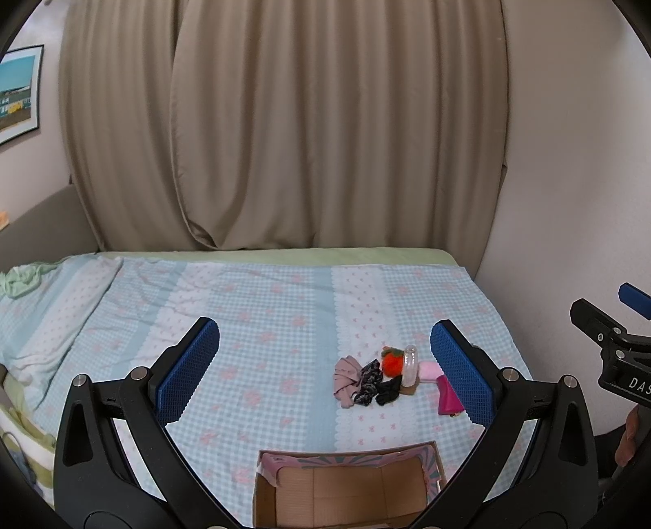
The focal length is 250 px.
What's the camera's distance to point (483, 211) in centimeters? 90.9
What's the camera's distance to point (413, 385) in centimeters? 52.8
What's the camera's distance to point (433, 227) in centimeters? 102.6
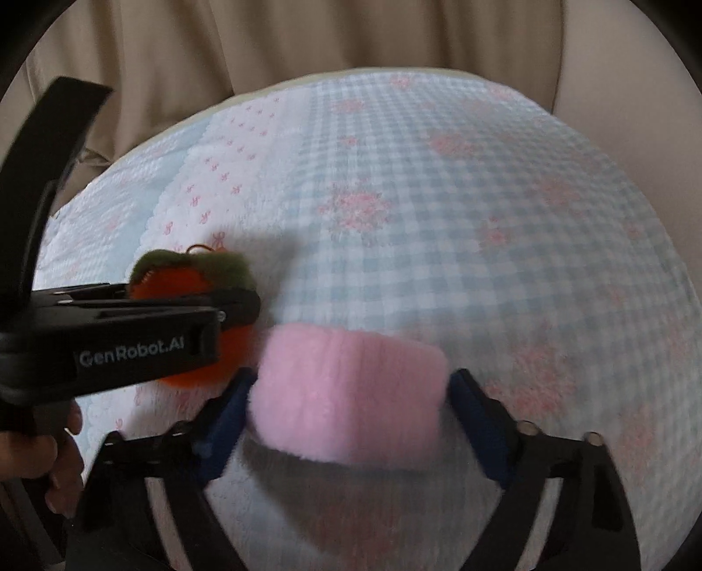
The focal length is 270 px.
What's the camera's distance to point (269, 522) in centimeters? 9.0
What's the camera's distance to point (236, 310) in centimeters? 11.3
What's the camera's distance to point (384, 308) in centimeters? 13.6
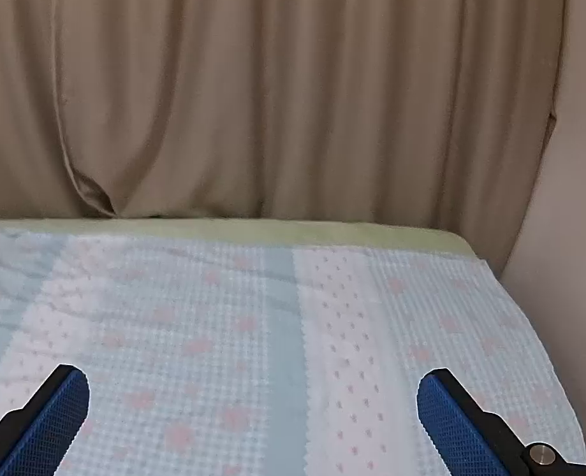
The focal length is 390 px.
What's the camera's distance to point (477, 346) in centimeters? 78.2
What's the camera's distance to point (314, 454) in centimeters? 55.6
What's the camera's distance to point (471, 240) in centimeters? 113.3
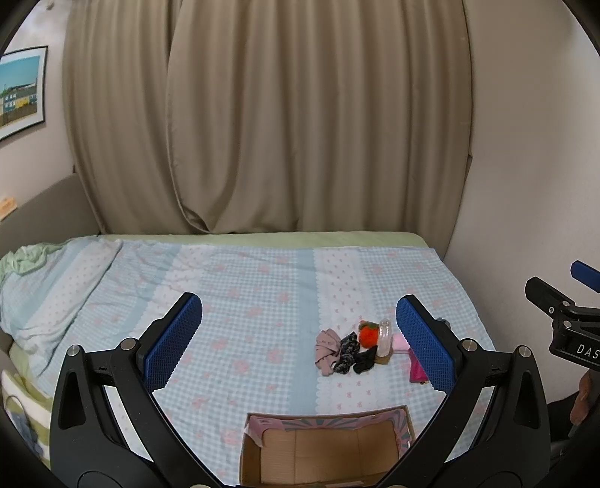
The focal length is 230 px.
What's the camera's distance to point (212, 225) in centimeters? 95.9
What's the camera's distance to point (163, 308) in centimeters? 67.9
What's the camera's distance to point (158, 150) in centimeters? 78.1
